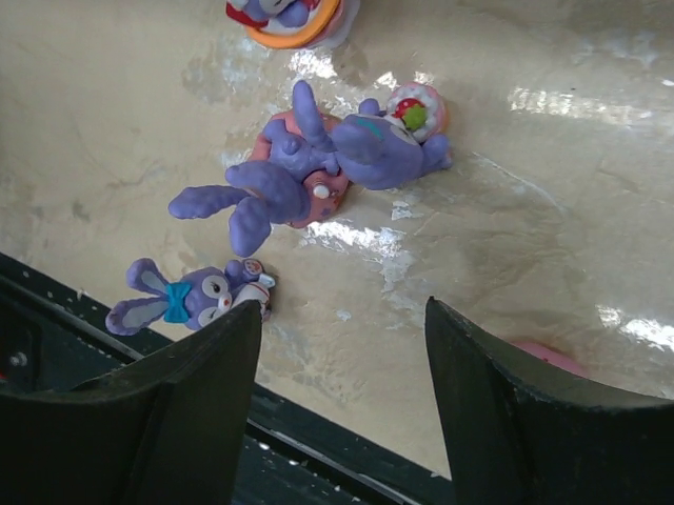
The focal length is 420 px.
- find the forward offset of the small purple long-eared plastic bunny at (206, 294) from the fingertips along the approach axis
[A] 4 in
[B] 2 in
[C] 3 in
- B
- What's the left-right separation from the fingertips to the small purple long-eared plastic bunny at (206, 294)?
[A] 3 in left
[B] 3 in right
- A
